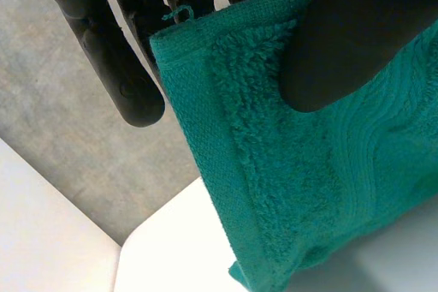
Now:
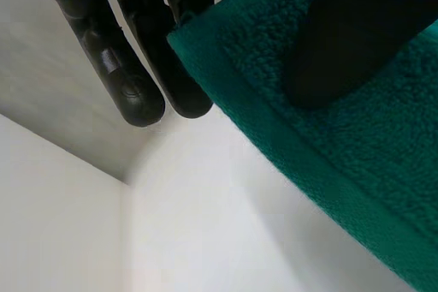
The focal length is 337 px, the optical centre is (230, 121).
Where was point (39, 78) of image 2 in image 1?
[67, 136]
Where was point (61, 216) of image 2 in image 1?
[56, 271]
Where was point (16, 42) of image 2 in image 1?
[56, 103]
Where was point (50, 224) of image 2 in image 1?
[46, 279]
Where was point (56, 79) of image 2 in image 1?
[80, 139]
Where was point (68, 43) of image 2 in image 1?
[99, 111]
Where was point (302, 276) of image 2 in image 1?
out of view
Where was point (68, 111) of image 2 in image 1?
[83, 168]
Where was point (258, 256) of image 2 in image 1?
out of view
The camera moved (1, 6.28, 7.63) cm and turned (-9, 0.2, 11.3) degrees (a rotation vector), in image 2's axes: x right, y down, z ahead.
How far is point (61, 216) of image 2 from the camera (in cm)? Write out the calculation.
Same point in image 1: (56, 271)
Lens distortion: small
Without the rotation = (56, 271) rotated by (9, -0.2, -11.3) degrees = (91, 240)
Disparity in x = 91 - 61 = 30 px
Pixels from centre = 91 - 230 = -139 px
Depth = (focal length · move right - pixels from centre · move ahead) / disparity = (337 · 1 - (-139) · 7.63) / 30 = (337 - (-1060.57)) / 30 = 1397.57 / 30 = 46.6 cm
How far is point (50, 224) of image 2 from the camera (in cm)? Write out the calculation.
Same point in image 1: (46, 279)
Lens distortion: small
Without the rotation = (46, 279) rotated by (9, -0.2, -11.3) degrees = (84, 249)
Disparity in x = 84 - 50 = 34 px
Pixels from centre = 84 - 230 = -146 px
Depth = (focal length · move right - pixels from centre · move ahead) / disparity = (337 · 1 - (-146) · 7.63) / 34 = (337 - (-1113.98)) / 34 = 1450.98 / 34 = 42.7 cm
